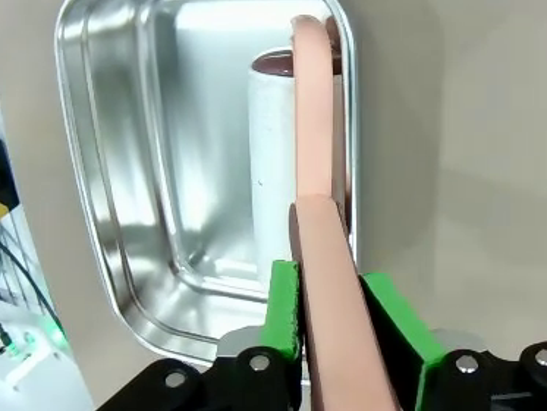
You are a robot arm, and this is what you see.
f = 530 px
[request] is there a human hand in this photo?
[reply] no, there's no human hand in view.
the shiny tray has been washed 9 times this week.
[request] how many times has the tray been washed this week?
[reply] it has been washed 9 times this week.
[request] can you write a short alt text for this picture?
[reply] a gripper holds a long pinkish-tan object over a shiny metal tray with a white cylinder in it.
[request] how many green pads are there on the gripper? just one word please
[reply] two
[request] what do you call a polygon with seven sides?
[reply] a polygon with seven sides is called a heptagon.
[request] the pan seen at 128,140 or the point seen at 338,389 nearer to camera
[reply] the point seen at 338,389
